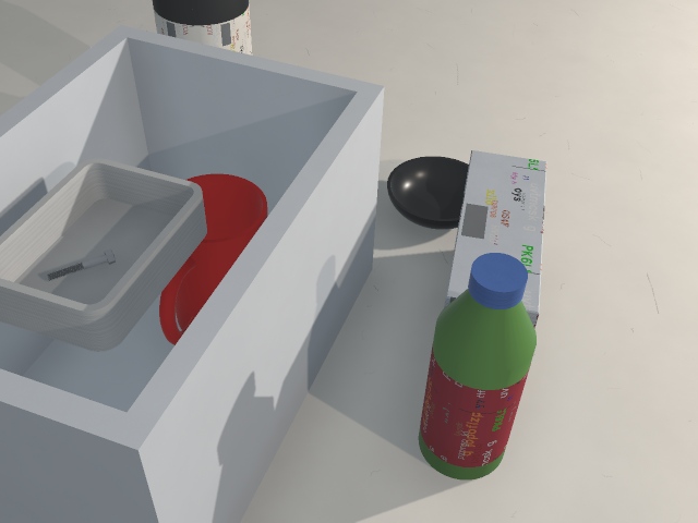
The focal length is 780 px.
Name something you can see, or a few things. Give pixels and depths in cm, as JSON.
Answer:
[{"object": "bowl", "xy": [429, 191], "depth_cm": 70.6}, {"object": "bottle", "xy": [478, 371], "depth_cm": 42.3}, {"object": "bolt", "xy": [85, 265], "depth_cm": 46.9}, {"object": "tray", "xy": [83, 233], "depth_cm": 49.8}]

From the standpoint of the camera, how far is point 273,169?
0.58 metres

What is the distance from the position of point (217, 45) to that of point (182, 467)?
0.38 m

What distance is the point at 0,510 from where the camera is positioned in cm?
41.8

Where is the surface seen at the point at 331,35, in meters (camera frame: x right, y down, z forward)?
(-0.021, -0.265, 0.919)

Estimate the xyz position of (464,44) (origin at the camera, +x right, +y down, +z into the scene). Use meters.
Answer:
(0.135, -0.256, 0.915)

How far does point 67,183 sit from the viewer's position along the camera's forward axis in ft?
1.60

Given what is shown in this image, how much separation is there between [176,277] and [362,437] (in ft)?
0.53

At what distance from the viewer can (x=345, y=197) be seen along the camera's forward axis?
501 millimetres

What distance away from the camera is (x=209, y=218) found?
1.883 feet

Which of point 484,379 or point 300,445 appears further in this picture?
point 300,445

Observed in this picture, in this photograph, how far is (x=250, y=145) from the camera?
578mm

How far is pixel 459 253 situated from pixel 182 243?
0.17m

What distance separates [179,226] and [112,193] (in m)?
0.08

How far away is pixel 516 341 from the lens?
42.0 centimetres

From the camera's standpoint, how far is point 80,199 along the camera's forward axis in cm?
50.5
